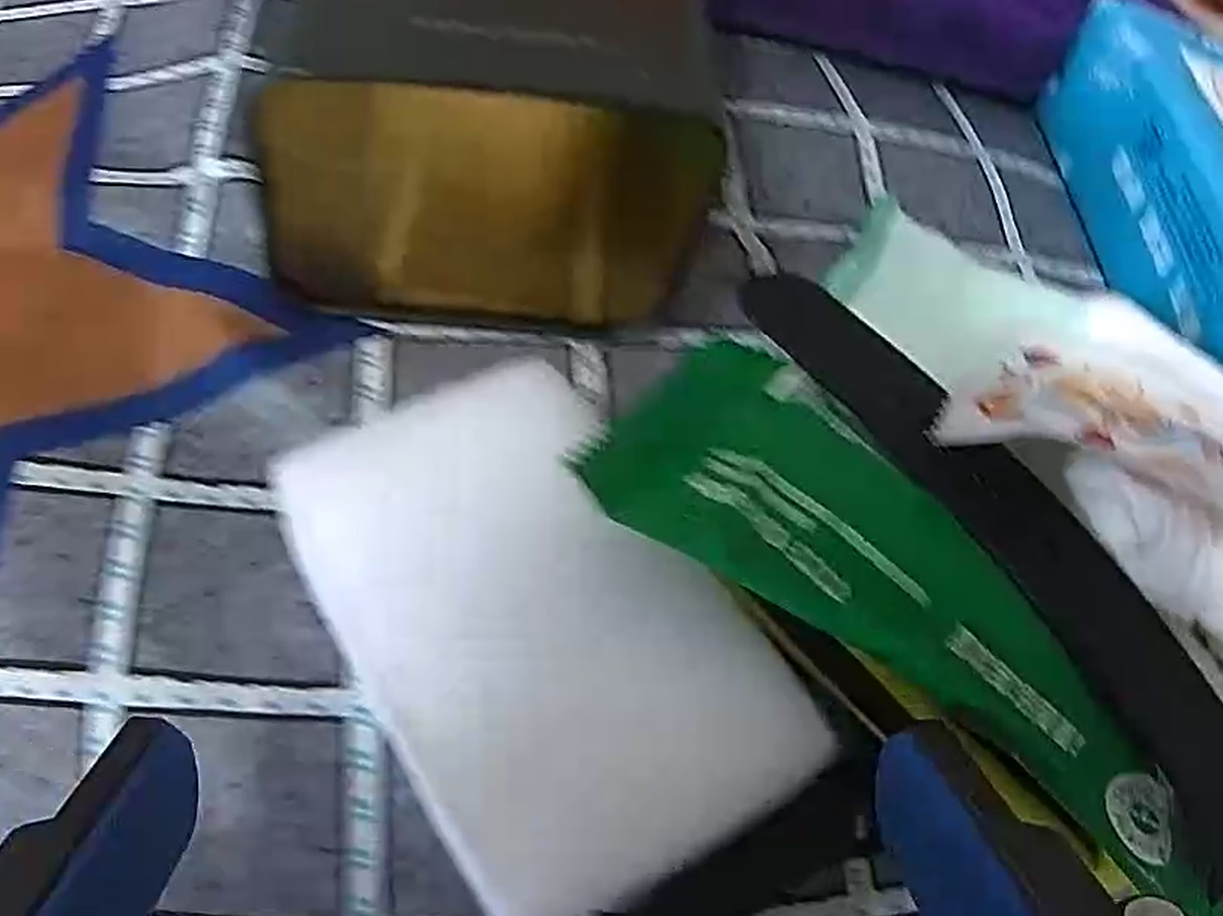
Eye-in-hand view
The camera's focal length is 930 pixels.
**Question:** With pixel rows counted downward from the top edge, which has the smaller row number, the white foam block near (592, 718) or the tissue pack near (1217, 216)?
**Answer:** The tissue pack.

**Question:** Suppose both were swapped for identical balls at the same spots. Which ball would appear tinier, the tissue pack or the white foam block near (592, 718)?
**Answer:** The tissue pack.

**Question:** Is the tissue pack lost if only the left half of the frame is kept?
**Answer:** Yes.

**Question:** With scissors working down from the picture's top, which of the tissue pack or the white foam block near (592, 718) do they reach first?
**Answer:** The tissue pack.

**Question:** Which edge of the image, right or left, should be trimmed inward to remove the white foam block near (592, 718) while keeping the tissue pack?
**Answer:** Left.

